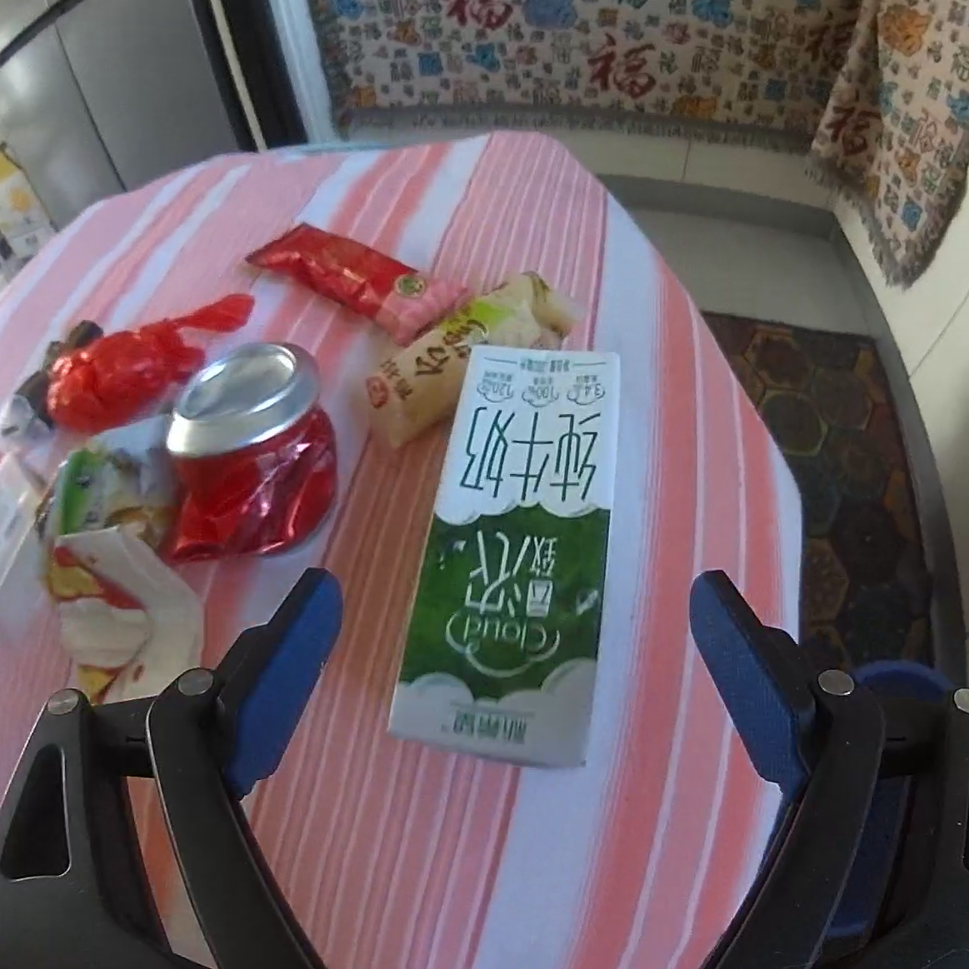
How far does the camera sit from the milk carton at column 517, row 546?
around 12.2 centimeters
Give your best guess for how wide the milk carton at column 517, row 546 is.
around 4.4 centimeters
